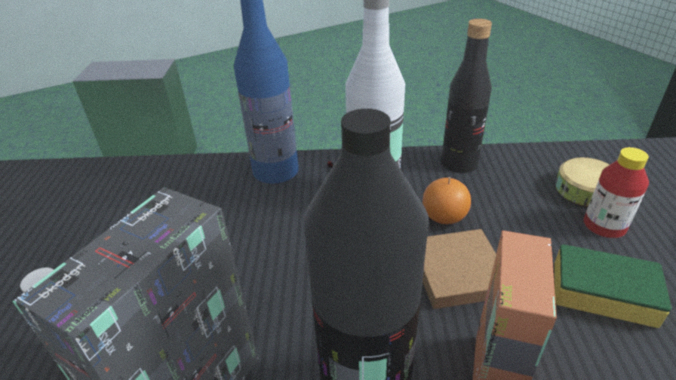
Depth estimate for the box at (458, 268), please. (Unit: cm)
about 57.5 cm
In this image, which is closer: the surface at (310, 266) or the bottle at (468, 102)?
the surface at (310, 266)
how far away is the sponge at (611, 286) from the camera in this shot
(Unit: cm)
about 52.9 cm
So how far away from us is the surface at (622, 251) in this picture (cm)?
about 61.6 cm
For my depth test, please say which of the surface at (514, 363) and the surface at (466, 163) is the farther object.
the surface at (466, 163)
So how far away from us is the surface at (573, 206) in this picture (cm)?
about 68.8 cm
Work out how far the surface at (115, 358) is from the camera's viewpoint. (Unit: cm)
about 32.1 cm
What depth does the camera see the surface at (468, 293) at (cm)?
about 54.7 cm
